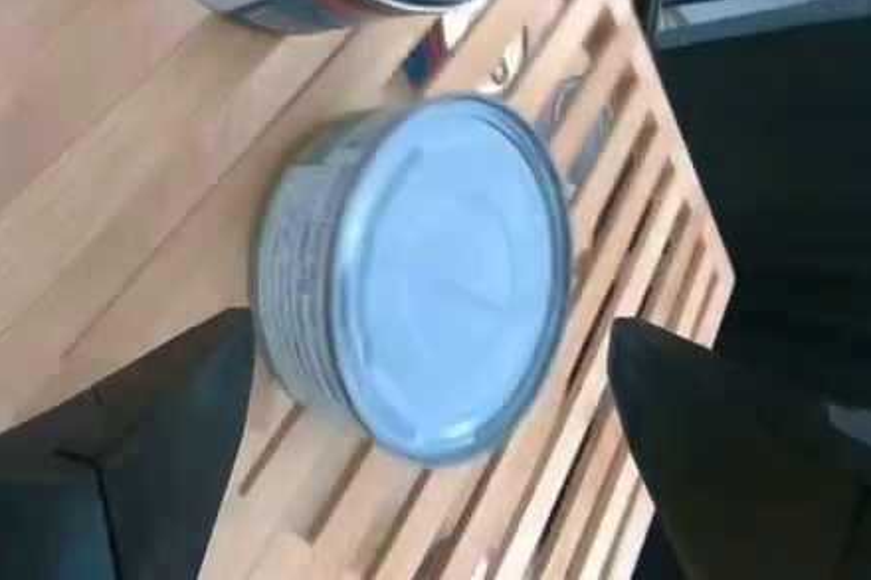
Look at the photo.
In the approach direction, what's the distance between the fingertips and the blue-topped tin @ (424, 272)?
around 3.2 centimeters
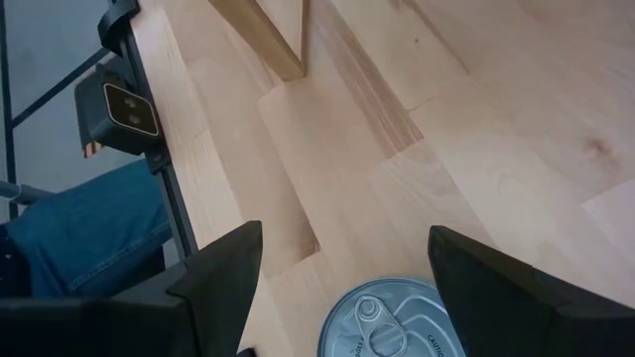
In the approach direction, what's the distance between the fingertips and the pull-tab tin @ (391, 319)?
around 2.8 centimeters
